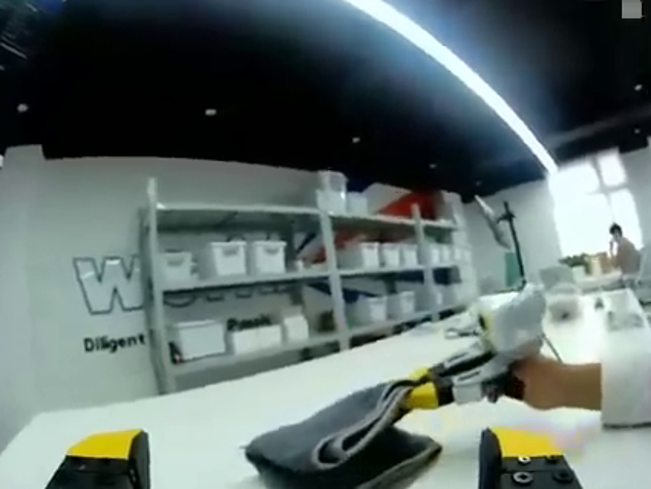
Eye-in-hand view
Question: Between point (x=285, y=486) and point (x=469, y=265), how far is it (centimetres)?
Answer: ~541.4 centimetres

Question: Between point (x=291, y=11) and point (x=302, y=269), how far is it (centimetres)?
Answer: ~210.1 centimetres

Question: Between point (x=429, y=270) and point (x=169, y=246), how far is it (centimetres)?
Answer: ~278.5 centimetres

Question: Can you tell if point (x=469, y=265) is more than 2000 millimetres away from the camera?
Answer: yep

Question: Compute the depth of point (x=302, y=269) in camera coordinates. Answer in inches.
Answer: ~112.7 inches

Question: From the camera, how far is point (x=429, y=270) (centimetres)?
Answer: ~366.0 centimetres

